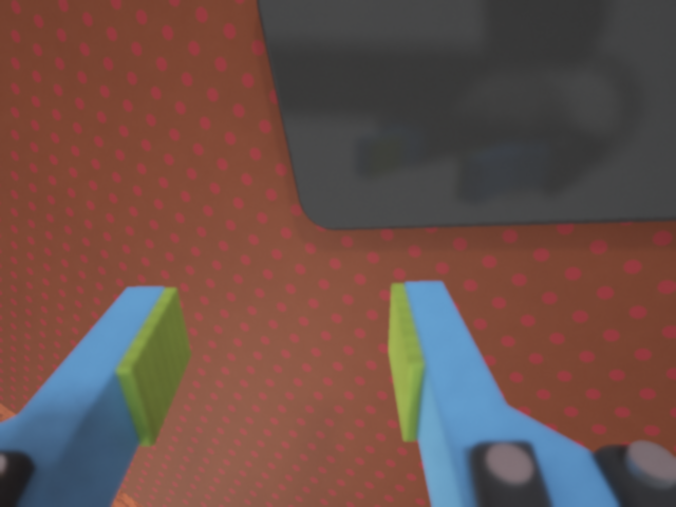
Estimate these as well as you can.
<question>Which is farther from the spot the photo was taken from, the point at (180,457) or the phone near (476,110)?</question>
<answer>The point at (180,457).</answer>
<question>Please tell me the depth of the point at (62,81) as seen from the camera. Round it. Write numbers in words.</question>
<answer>Seventeen centimetres.</answer>
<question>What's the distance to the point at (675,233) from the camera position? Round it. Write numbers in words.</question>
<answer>Eleven centimetres.</answer>
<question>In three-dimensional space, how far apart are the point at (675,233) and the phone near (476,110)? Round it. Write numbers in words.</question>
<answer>Six centimetres.</answer>
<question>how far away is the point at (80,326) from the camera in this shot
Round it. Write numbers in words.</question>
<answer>Twenty-three centimetres.</answer>
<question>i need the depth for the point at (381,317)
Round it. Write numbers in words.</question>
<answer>Sixteen centimetres.</answer>
